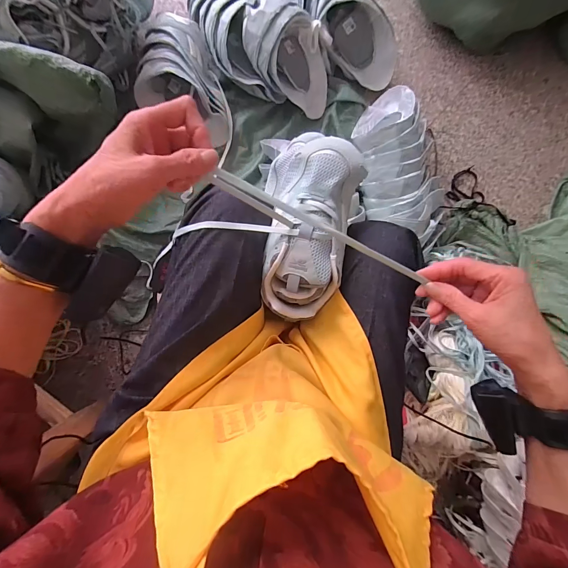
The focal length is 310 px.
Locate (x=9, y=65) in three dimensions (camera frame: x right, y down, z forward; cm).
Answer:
(-48.5, -38.7, 55.4)

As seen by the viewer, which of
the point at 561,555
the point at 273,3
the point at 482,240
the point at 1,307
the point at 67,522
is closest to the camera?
the point at 67,522

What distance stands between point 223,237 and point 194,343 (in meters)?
0.132

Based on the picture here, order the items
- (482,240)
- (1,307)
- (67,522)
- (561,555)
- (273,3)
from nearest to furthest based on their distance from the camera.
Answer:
1. (67,522)
2. (1,307)
3. (561,555)
4. (273,3)
5. (482,240)

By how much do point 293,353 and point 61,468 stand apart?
371mm

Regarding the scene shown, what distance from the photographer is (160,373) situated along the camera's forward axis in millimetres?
362

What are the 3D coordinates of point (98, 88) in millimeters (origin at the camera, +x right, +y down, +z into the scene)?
(-347, -365, 588)

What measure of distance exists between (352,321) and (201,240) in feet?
0.716

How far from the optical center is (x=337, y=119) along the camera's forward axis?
0.834 metres

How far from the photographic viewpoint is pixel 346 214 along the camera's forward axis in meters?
0.438

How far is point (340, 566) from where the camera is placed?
0.664ft

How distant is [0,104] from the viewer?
587 millimetres

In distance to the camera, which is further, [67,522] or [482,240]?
[482,240]

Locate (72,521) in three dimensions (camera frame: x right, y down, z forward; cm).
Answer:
(-13.1, 14.7, 19.4)

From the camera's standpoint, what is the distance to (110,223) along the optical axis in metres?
0.262

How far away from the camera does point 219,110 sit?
0.760 meters

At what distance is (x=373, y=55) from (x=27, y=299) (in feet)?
3.181

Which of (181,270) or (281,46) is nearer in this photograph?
(181,270)

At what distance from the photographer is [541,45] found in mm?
955

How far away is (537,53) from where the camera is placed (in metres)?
0.960

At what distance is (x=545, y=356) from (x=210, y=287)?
34.2 cm

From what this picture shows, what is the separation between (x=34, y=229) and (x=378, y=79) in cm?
93.1

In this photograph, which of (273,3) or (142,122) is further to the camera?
(273,3)
